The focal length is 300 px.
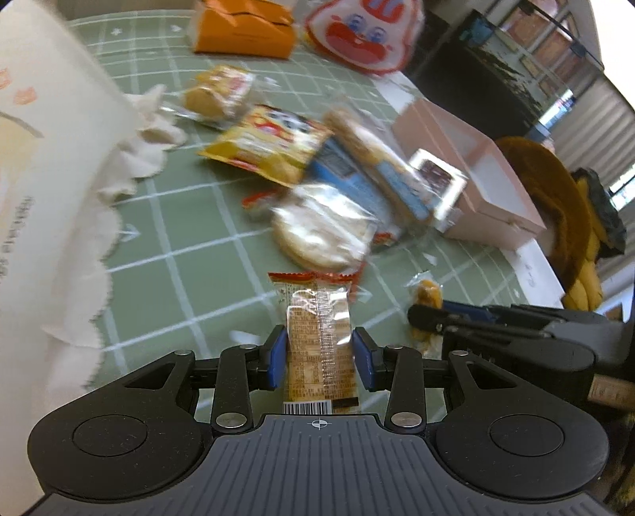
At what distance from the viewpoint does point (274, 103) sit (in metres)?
0.315

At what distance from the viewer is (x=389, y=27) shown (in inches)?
15.88

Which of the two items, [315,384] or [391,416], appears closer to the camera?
[391,416]

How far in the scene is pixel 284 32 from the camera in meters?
0.350

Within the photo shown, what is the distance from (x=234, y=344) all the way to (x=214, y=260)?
0.059 metres

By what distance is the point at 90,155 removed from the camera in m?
0.148

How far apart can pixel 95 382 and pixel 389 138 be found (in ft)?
1.365

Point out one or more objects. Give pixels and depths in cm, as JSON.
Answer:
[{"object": "cracker packet", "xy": [320, 341], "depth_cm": 14.0}, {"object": "desk", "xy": [199, 254], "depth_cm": 19.0}]

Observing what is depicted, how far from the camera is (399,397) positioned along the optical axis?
6.9 centimetres

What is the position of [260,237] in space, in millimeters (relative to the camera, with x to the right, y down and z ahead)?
(-43, -18, 218)

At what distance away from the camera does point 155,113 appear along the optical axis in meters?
0.215

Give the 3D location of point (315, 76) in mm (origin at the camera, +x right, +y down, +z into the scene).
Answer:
(-4, -285, 394)

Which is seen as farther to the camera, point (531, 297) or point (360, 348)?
point (531, 297)

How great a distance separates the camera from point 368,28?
0.405m

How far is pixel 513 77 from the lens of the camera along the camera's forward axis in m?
1.515

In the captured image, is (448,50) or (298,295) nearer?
(298,295)

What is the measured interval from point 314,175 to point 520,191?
14.31 inches

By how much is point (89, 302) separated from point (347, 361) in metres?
0.155
